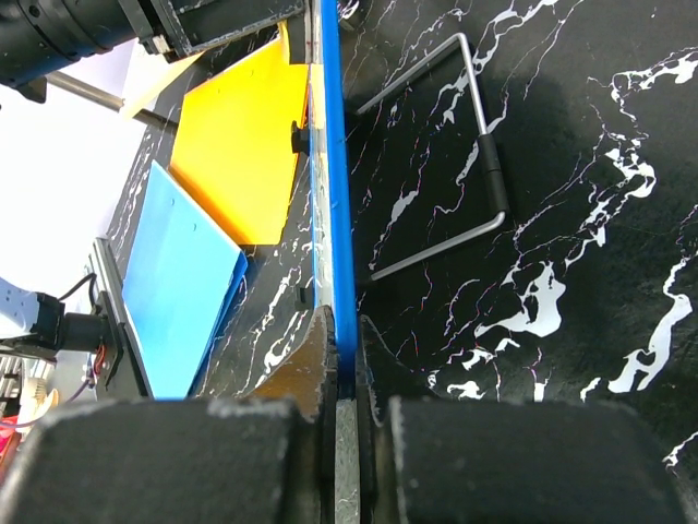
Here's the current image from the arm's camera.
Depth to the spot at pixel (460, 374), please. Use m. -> About 0.252 m.
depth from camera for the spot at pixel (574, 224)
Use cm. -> About 22.4 cm.
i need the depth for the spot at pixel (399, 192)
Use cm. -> About 31.6 cm.
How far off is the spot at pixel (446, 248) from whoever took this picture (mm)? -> About 277 mm.
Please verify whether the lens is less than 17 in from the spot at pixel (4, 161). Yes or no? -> No.
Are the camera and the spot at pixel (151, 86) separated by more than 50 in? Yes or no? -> No.
